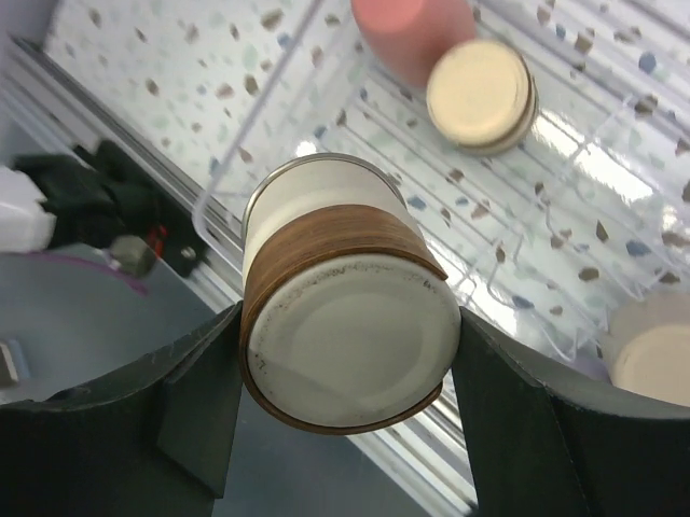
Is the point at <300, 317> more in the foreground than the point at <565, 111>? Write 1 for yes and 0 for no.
1
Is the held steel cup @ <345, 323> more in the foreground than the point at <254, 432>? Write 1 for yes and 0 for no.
1
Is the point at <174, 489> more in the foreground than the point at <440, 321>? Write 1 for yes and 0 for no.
1
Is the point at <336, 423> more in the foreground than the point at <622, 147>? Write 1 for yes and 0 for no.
1
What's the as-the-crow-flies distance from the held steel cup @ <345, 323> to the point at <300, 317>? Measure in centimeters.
1.3
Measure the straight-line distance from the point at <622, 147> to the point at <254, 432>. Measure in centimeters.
49.4
